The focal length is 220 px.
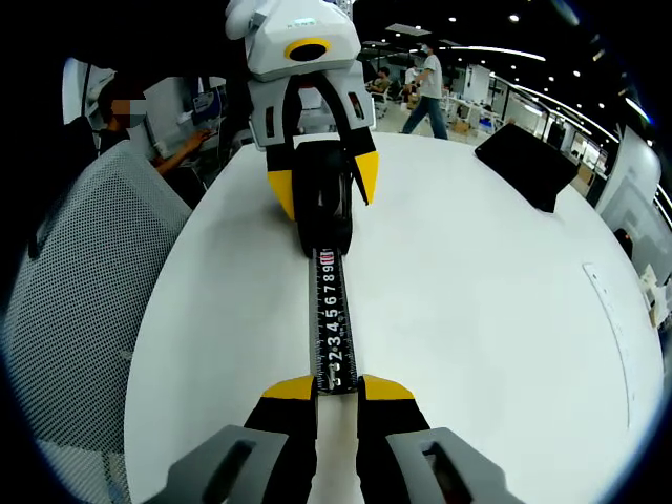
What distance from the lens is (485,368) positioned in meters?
0.126

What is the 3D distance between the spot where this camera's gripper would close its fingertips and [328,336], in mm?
24

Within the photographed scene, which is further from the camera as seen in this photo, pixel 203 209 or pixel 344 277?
pixel 203 209

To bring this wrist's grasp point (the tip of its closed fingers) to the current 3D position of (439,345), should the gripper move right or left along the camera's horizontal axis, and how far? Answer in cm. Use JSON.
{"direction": "right", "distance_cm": 6.9}

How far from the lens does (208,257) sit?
0.206m

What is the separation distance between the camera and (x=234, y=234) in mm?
228

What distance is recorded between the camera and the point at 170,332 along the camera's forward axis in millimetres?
148

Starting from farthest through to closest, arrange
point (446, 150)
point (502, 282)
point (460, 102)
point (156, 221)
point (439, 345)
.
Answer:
point (460, 102)
point (446, 150)
point (156, 221)
point (502, 282)
point (439, 345)

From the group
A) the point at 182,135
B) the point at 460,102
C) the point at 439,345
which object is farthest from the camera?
the point at 460,102

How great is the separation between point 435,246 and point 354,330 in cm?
12.0

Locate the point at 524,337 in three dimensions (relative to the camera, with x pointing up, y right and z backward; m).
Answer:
(-0.061, 0.160, -0.135)

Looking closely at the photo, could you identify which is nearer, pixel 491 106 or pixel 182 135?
pixel 182 135

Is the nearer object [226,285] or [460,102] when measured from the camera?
[226,285]

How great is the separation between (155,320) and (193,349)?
6.1 centimetres

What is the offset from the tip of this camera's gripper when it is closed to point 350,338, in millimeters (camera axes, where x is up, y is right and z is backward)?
(16, 3, -12)

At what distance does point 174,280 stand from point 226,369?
0.120 metres

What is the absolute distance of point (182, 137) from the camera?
892mm

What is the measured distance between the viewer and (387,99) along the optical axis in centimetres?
388.0

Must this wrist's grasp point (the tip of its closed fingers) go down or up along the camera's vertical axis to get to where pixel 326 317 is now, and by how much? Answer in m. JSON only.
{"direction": "up", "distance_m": 0.027}

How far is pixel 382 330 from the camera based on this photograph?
15.4 cm

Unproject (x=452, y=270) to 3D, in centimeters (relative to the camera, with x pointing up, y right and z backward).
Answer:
(-0.4, 10.4, -18.8)

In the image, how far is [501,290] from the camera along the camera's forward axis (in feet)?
0.555

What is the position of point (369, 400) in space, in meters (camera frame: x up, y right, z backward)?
(-0.054, 0.012, -0.077)

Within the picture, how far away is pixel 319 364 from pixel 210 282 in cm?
13.2

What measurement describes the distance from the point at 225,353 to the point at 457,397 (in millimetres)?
167

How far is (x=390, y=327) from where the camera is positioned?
0.509 ft

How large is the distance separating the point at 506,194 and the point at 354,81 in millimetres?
321
